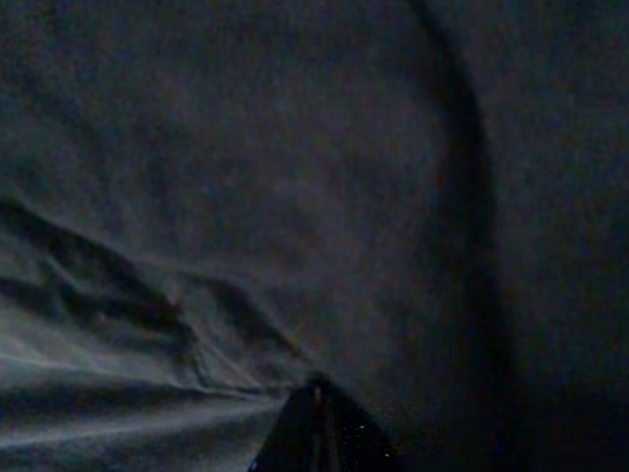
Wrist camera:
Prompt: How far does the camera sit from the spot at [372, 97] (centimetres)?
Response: 7.4 cm

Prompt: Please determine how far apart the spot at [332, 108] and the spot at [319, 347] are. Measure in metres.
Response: 0.039 m

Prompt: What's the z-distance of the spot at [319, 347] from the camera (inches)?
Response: 3.7 in

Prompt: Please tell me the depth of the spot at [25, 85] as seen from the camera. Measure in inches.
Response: 3.9 in

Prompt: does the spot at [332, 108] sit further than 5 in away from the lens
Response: no

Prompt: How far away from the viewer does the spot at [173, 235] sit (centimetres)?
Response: 9.7 cm

